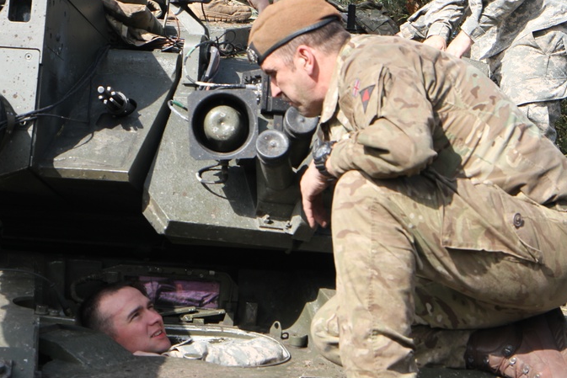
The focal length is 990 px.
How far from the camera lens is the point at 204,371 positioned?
3630 millimetres

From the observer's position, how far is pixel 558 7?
231 inches

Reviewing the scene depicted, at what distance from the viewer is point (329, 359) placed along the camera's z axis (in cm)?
386

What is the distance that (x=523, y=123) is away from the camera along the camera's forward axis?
357cm

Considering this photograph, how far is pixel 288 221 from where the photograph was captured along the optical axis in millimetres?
4154

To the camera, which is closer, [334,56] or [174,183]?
[334,56]

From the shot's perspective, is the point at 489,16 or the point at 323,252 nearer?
the point at 323,252

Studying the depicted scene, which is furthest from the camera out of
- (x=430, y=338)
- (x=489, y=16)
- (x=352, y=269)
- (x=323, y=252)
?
(x=489, y=16)

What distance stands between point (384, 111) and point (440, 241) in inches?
19.0

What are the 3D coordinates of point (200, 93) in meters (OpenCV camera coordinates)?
(-0.35, -0.40, 4.16)

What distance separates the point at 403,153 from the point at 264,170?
0.99 meters

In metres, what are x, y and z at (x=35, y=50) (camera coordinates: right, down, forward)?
(-1.09, -0.61, 4.35)

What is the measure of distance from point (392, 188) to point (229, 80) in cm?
173

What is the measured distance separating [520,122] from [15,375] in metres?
1.95

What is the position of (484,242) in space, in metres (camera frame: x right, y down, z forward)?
(0.68, 0.18, 3.33)

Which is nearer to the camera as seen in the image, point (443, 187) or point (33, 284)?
point (443, 187)

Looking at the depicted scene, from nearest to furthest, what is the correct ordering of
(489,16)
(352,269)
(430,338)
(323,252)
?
(352,269), (430,338), (323,252), (489,16)

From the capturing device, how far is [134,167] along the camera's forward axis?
14.0ft

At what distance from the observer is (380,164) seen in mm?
3174

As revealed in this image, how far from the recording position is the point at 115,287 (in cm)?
434

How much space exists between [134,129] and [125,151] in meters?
0.17

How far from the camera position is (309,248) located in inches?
169

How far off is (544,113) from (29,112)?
3077 mm
